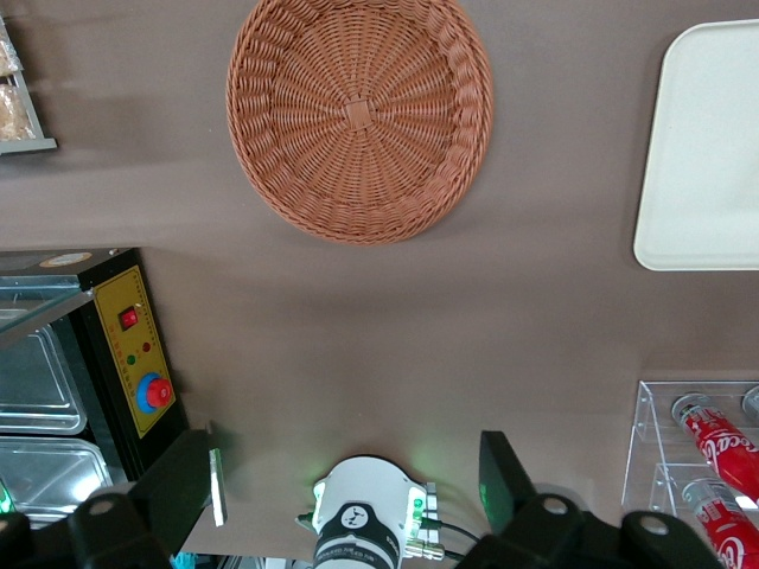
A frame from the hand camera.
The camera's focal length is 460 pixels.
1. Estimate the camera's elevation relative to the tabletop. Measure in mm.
578
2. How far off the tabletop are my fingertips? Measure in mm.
450
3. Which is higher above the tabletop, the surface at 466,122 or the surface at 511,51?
surface at 466,122
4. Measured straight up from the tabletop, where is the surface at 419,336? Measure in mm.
0
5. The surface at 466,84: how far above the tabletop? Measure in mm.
31
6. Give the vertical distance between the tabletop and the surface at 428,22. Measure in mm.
23
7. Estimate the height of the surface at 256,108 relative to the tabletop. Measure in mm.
25
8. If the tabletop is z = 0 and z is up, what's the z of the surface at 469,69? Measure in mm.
41
